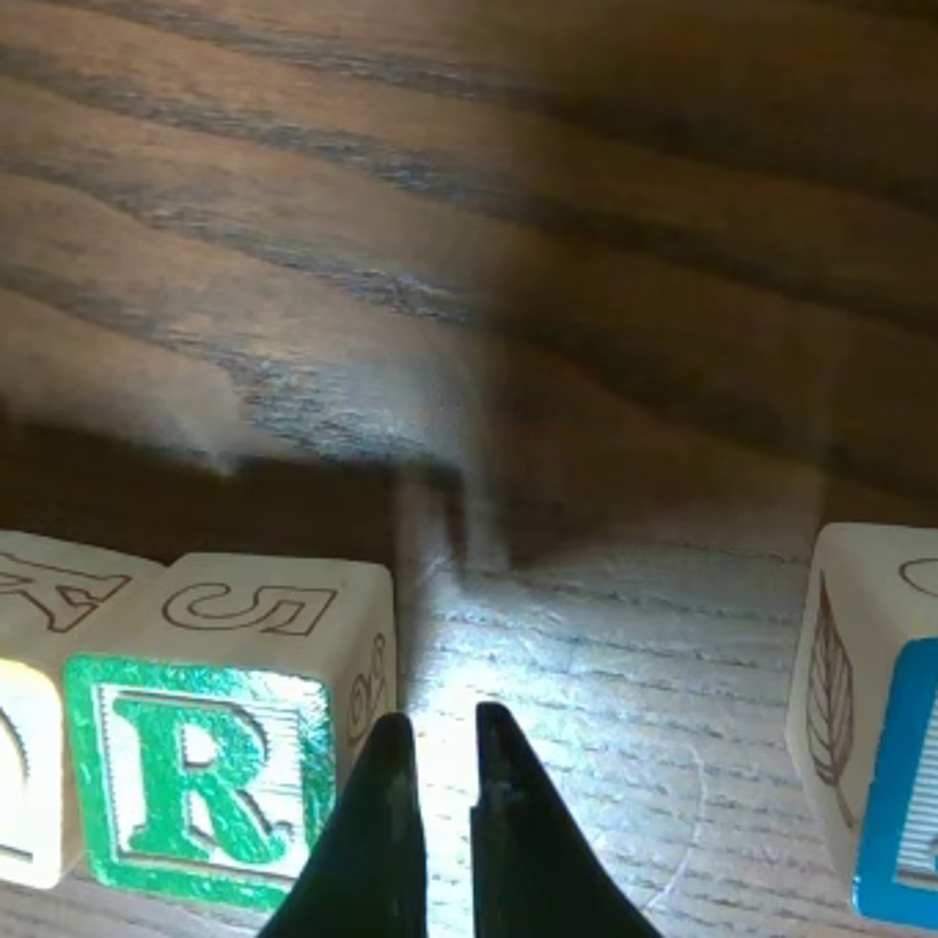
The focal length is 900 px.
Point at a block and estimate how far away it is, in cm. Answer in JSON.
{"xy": [224, 713], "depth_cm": 9.2}
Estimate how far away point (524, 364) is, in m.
0.11
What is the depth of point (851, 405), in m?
0.10
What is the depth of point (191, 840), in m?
0.10
